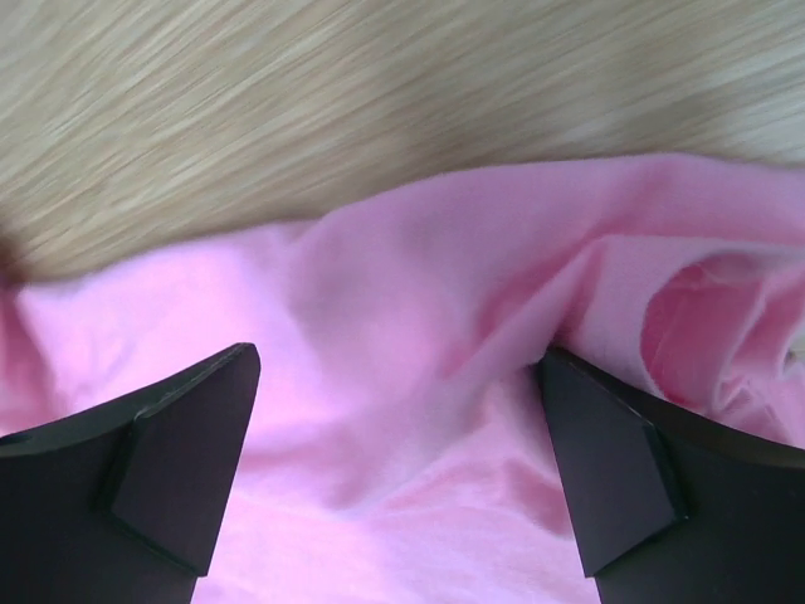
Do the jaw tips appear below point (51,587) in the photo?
no
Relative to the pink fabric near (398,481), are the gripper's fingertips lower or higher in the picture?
higher
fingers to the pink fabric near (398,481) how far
~2.1 inches
